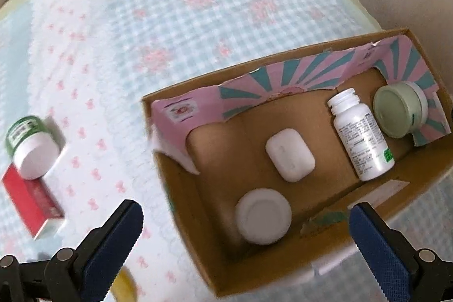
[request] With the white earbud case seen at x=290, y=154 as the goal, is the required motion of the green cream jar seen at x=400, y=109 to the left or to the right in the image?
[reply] left
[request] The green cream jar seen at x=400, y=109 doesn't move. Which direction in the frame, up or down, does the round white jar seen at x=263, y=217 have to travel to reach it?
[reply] up
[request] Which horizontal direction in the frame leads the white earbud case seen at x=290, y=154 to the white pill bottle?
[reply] right
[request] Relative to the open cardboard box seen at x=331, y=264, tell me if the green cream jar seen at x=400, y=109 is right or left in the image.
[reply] right
